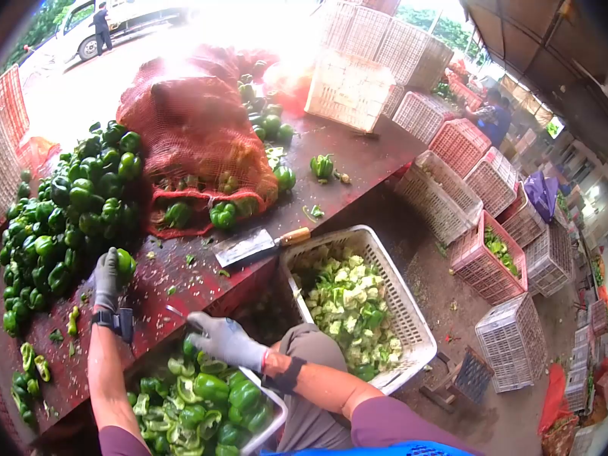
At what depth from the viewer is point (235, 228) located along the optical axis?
2.015 ft

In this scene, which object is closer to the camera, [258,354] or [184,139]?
[258,354]

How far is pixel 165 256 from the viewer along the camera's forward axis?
21.27 inches

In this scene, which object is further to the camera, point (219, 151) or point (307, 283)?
point (307, 283)

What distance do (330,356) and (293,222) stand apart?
37.7 cm

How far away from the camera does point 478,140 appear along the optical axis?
3.961 feet

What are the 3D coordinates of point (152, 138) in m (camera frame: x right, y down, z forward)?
(-0.424, -0.256, 0.522)

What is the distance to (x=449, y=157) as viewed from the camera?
1342 millimetres

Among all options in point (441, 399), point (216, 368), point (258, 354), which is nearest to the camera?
point (258, 354)

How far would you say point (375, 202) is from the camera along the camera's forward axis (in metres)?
1.201

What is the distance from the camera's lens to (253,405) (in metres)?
0.434

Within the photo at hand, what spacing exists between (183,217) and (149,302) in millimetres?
240

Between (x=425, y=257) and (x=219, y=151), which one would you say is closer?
(x=219, y=151)

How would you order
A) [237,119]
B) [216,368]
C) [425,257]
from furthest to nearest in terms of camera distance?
1. [425,257]
2. [237,119]
3. [216,368]

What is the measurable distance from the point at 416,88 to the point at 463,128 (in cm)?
43.9

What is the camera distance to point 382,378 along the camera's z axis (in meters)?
0.633

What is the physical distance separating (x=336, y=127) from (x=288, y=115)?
0.232 metres

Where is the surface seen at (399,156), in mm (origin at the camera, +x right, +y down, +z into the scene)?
(461, -356, 1042)

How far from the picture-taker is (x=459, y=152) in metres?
1.270

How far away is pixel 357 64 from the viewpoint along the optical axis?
1.124m

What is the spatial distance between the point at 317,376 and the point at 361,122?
39.61 inches

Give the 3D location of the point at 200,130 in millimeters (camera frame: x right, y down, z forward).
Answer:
(-282, -270, 556)

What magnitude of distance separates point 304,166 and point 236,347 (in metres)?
0.643
